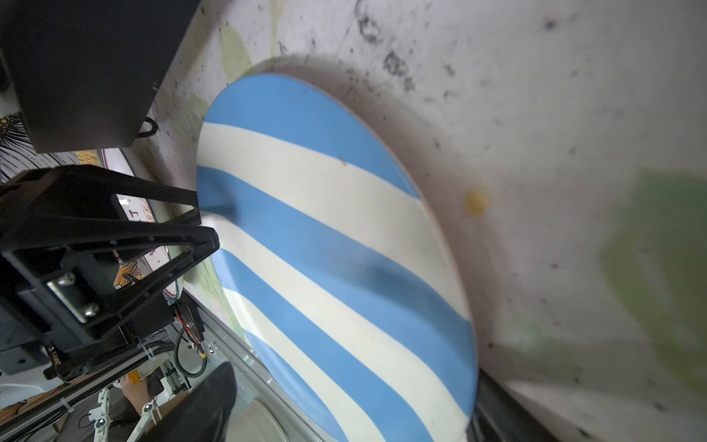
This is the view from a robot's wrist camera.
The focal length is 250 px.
[INFO] the blue-white striped plate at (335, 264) side-to-side offset from the gripper axis: Left: 0.4 cm
[INFO] the blue-white striped plate depth (from camera): 11.4 cm
